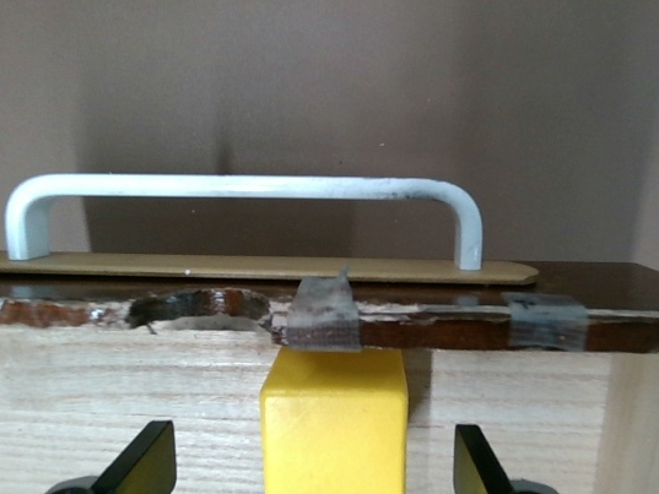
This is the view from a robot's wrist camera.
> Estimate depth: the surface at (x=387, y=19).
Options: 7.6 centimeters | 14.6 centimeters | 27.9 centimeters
27.9 centimeters
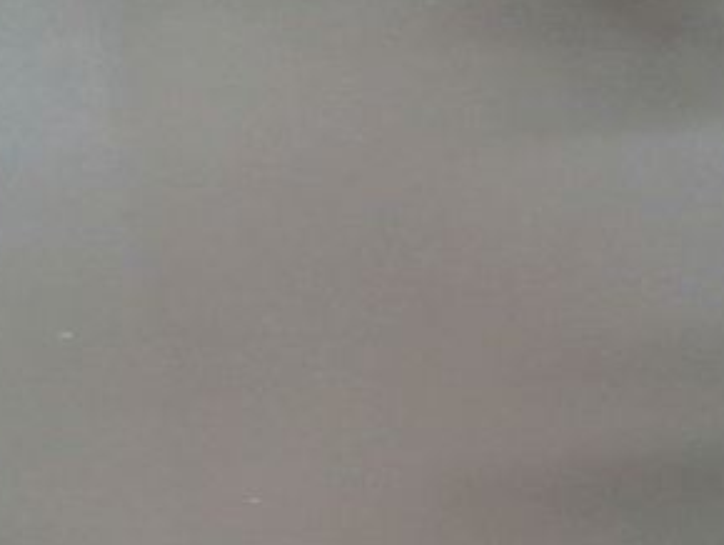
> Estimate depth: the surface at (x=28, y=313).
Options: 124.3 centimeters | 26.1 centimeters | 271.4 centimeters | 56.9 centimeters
56.9 centimeters
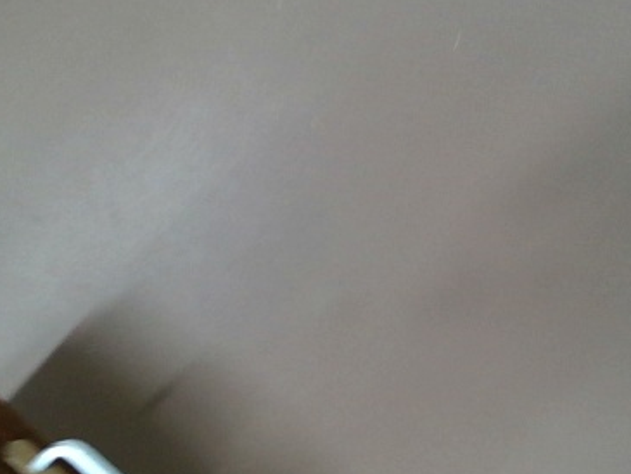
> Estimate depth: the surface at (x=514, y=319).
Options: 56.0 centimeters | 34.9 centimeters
56.0 centimeters
